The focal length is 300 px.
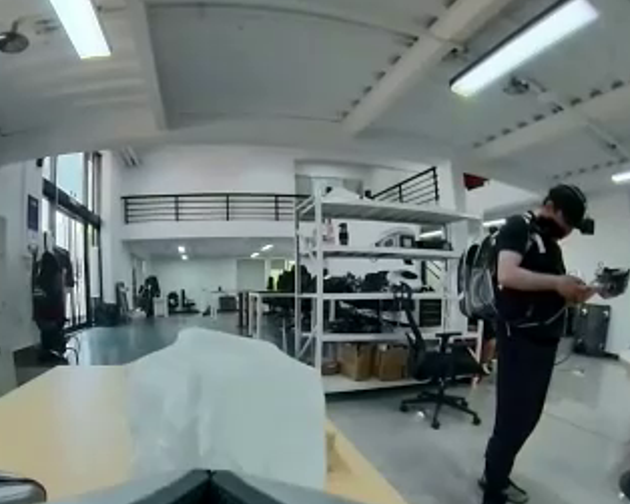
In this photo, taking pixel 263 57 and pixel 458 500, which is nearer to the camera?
pixel 458 500

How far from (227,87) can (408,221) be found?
91.48 inches

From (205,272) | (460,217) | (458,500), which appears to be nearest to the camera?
(458,500)

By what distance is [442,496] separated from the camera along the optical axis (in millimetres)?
1307

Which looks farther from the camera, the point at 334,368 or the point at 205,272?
the point at 205,272

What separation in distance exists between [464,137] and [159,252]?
470.6cm

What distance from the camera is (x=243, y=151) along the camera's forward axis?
5032 millimetres

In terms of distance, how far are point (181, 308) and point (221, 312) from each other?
72.4 centimetres

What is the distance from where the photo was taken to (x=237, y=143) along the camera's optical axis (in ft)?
10.019

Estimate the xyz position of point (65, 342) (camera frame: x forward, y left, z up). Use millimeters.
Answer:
(2473, 2709, -912)

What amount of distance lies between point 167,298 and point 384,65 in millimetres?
4462

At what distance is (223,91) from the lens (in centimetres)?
257.5

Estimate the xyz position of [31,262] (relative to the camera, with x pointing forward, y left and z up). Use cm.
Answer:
(263.8, 334.4, 5.3)

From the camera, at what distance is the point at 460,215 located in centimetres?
333.4

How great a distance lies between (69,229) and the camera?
3544 mm

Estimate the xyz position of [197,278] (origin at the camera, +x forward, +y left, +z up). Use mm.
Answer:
(4972, 1997, -411)

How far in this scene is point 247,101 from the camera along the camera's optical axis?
279.5 cm

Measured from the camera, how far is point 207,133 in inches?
113.15

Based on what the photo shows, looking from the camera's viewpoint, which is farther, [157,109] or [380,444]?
[157,109]

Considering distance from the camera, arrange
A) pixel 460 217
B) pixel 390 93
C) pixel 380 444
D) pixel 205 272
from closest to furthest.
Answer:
1. pixel 380 444
2. pixel 390 93
3. pixel 460 217
4. pixel 205 272

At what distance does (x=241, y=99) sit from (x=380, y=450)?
10.073 feet

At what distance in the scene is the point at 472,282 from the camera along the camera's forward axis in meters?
1.571

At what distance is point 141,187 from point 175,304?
6.747 ft
